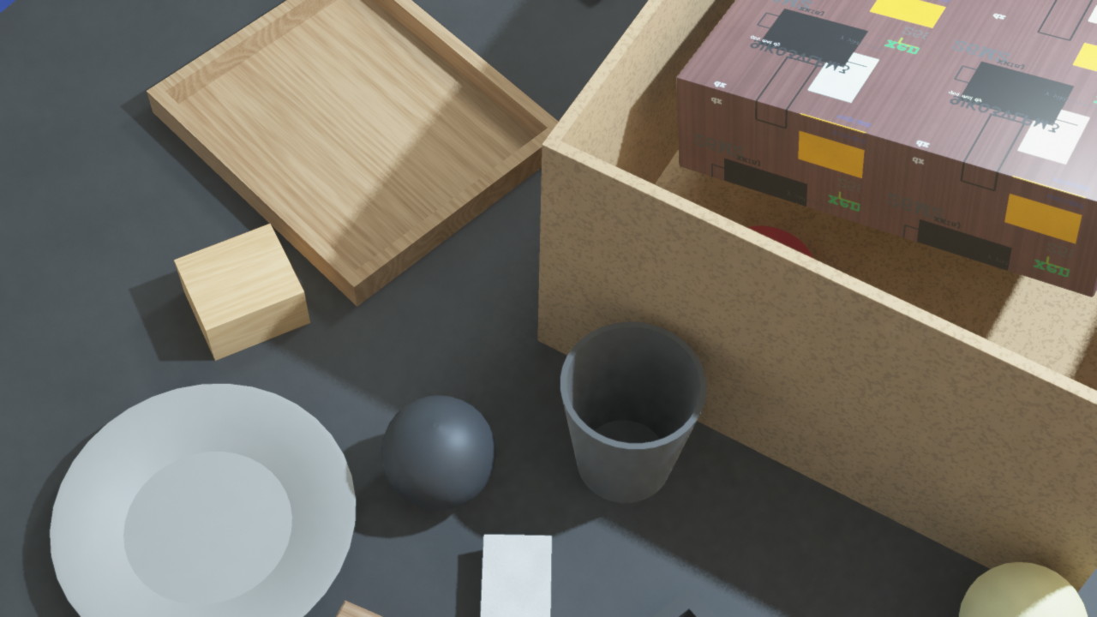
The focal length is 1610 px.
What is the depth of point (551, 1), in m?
0.998
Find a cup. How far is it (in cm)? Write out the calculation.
Position in the image: (630, 405)
Edges: (584, 483), (662, 327)
Span in pixels = √((662 − 584)² + (483 − 327)²) = 174 px
Actual span ≈ 9.0 cm
Distance = focal length × actual span / span in pixels = 1610 × 9.0 / 174 = 83.3 cm
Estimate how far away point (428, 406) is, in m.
0.783
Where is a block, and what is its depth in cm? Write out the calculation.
Position in the image: (242, 291)
Edges: (192, 311), (293, 271)
Span in pixels = √((293 − 192)² + (311 − 271)²) = 109 px
Actual span ≈ 5.6 cm
Distance = focal length × actual span / span in pixels = 1610 × 5.6 / 109 = 82.7 cm
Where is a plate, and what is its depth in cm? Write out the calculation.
Position in the image: (204, 509)
Edges: (56, 500), (355, 500)
Span in pixels = 355 − 56 = 299 px
Actual span ≈ 14.7 cm
Distance = focal length × actual span / span in pixels = 1610 × 14.7 / 299 = 79.2 cm
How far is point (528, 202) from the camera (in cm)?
91.6
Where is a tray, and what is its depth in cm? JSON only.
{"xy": [356, 131], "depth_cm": 93.7}
